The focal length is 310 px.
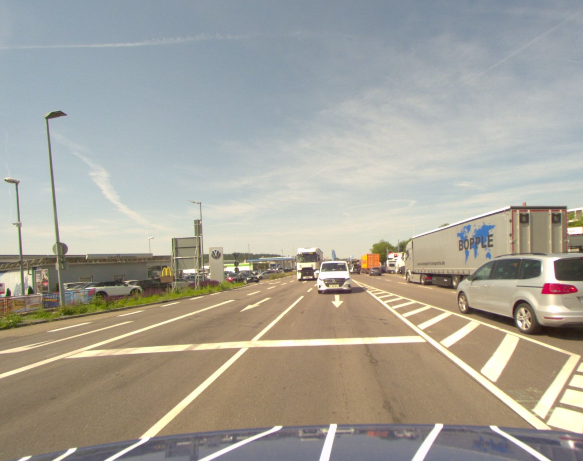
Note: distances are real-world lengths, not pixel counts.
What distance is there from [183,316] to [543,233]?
572 inches

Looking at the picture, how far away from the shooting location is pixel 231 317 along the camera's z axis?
11132 millimetres

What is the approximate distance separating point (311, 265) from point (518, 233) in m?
26.0

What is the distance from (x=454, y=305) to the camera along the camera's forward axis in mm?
11303

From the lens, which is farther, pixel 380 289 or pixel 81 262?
pixel 81 262

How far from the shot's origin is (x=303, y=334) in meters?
7.52

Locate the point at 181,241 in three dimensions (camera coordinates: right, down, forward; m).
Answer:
(-8.11, 1.01, 25.41)

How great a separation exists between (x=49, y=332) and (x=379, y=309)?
11134 mm

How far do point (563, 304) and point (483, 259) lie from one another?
10659 millimetres

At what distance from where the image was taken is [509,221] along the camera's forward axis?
38.9 feet

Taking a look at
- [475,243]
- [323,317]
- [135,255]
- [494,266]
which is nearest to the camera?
[323,317]

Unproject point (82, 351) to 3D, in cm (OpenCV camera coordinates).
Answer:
(-476, 285, 772)

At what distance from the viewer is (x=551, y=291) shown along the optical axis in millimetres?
5067

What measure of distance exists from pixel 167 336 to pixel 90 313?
8.88 metres

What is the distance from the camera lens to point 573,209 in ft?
37.0

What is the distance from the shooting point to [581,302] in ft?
14.7

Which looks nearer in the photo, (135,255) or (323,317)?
(323,317)

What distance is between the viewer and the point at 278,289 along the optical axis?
24.1m

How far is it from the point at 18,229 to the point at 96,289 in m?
8.08

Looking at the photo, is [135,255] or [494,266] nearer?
[494,266]

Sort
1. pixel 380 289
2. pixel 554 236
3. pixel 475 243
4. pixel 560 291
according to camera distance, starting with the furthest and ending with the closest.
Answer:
pixel 380 289 > pixel 475 243 > pixel 554 236 > pixel 560 291

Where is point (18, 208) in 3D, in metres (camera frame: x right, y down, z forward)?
(-15.81, -1.08, 21.26)

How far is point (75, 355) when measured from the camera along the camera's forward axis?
7407 millimetres
